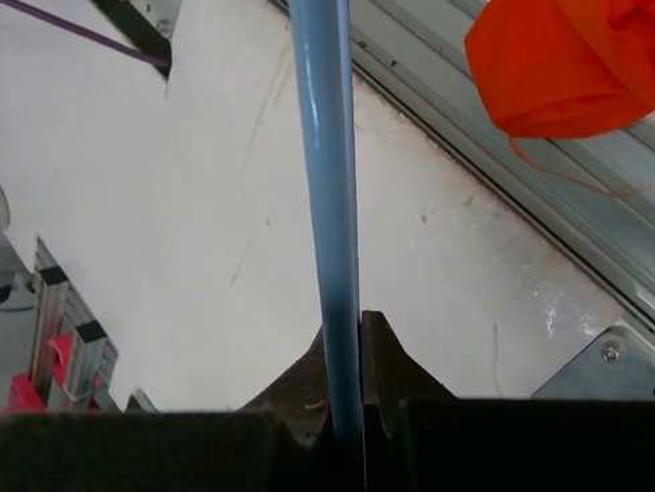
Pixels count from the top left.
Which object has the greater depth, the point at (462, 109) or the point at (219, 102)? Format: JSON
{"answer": "point at (219, 102)"}
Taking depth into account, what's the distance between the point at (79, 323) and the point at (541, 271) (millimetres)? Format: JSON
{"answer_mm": 677}
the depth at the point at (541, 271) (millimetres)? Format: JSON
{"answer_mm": 295}
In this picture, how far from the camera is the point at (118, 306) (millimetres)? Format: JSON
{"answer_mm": 673}
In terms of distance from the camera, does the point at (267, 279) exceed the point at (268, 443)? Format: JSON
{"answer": true}
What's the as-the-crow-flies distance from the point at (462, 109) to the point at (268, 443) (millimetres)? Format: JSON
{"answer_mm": 304}
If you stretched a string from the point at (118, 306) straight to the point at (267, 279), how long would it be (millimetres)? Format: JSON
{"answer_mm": 297}
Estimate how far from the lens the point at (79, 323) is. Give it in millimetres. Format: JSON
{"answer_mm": 769}
